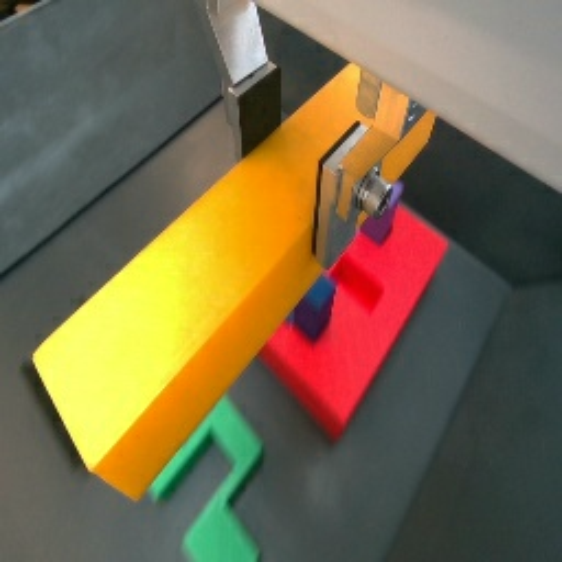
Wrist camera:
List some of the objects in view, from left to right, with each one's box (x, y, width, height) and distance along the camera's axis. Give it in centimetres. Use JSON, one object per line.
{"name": "green zigzag piece", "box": [149, 397, 114, 165], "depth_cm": 32.4}
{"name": "red board", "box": [261, 206, 187, 233], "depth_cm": 41.6}
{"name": "purple block", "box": [292, 274, 44, 66], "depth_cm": 34.9}
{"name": "purple block", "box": [360, 182, 44, 64], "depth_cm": 42.4}

